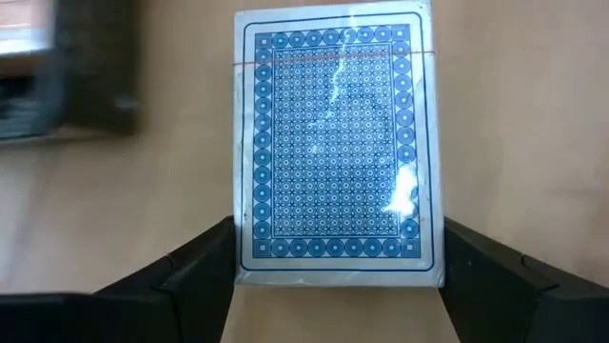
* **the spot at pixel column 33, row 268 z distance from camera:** 11.1 cm
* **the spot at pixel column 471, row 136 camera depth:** 10.6 cm
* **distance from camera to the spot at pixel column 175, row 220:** 11.0 cm
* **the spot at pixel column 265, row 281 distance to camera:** 9.0 cm
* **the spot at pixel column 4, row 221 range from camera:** 11.3 cm
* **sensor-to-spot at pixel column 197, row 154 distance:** 11.2 cm
